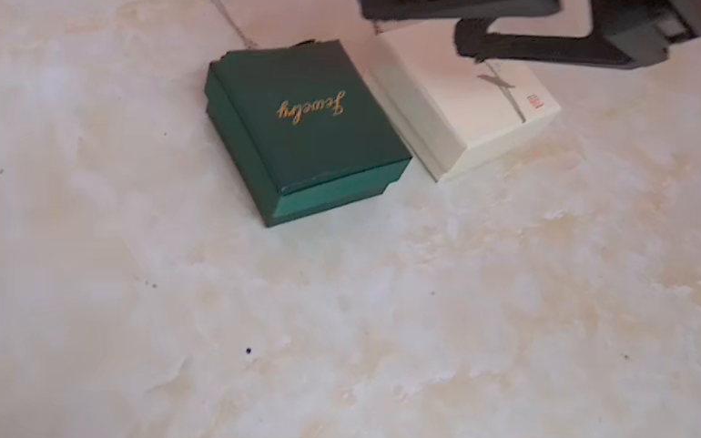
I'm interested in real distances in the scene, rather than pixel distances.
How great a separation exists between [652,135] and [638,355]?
0.627 ft

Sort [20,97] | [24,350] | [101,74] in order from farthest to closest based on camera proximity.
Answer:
[101,74] > [20,97] > [24,350]

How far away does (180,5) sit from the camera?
0.40 metres

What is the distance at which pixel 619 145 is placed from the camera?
1.599ft

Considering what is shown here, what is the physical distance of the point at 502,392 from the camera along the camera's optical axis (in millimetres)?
328

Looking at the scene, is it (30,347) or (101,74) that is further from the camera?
(101,74)

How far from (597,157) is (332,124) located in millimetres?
222

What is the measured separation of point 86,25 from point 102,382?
21.1 cm

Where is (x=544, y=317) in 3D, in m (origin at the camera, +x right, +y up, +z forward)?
(0.109, -0.056, 0.369)

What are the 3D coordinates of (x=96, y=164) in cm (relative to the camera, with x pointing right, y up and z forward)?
(-13.4, 2.6, 31.2)

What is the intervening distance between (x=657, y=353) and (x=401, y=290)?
16.3 cm

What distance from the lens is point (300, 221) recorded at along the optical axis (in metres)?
0.34

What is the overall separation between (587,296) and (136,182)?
0.27 m

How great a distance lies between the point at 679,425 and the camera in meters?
0.36

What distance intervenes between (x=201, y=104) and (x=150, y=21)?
0.07m

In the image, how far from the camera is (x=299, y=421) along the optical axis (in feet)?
0.90

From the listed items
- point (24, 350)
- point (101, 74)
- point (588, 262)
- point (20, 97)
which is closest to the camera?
point (24, 350)

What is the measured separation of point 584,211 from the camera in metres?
0.43

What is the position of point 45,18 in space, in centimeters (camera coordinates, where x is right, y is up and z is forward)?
(-17.8, 10.7, 35.5)

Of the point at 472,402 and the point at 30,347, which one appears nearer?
the point at 30,347

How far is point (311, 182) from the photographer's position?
0.31 metres

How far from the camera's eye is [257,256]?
31.8cm
